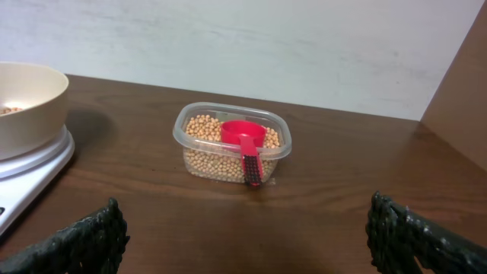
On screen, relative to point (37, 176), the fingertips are lower.
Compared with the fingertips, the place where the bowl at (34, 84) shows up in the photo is higher.
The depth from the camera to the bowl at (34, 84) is 33.6 cm.
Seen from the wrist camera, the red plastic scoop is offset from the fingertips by 1.1 cm right.
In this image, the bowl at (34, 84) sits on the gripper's left.
